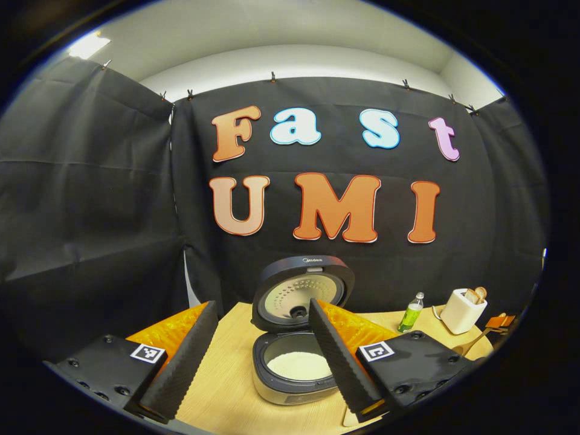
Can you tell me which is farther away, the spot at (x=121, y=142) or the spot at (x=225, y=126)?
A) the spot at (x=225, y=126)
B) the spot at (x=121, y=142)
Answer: A
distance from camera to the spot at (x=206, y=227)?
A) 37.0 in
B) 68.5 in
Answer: A
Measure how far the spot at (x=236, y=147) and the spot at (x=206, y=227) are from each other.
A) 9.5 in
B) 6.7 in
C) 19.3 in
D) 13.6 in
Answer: C
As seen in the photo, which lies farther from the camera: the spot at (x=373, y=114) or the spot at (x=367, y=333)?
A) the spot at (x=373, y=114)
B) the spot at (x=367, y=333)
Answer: A
